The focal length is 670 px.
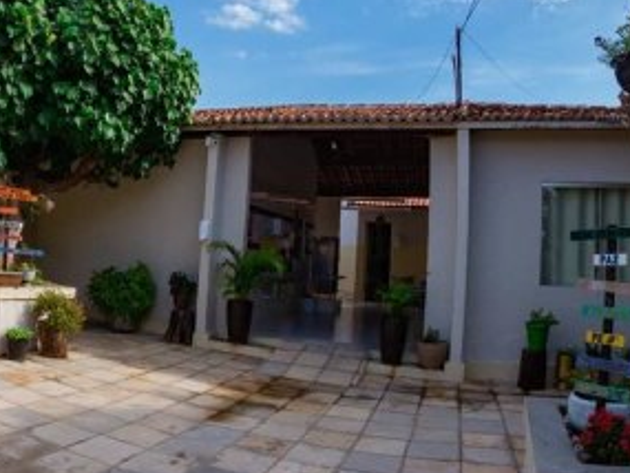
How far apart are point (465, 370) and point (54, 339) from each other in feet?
16.5

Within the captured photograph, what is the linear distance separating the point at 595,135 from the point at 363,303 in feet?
32.7

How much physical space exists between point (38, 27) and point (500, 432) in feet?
22.5

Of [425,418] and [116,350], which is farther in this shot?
[116,350]

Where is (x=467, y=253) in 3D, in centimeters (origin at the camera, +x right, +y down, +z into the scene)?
(188, 17, 889)

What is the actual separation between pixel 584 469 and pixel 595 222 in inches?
238

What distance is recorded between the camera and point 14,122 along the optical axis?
26.7 ft

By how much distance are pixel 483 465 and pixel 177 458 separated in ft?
7.44

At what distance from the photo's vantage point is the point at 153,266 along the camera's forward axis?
414 inches

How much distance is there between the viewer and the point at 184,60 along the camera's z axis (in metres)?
9.59

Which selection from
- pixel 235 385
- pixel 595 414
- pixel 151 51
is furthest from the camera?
pixel 151 51

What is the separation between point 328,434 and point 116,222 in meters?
6.17

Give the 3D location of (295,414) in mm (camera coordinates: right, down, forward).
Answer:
(-225, 1642, 6530)

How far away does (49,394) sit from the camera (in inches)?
240

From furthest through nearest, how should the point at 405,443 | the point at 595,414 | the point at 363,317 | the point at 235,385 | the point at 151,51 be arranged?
the point at 363,317 > the point at 151,51 > the point at 235,385 > the point at 405,443 > the point at 595,414

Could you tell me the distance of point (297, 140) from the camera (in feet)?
45.4

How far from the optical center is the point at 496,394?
8.10 m

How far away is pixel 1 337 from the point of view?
7.40 meters

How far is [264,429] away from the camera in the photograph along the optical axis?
5.85 metres

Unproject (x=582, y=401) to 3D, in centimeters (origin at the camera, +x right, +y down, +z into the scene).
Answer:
(164, 100, 458)

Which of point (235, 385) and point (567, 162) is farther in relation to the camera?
point (567, 162)

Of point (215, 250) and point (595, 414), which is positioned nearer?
point (595, 414)

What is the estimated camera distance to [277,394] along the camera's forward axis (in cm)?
732
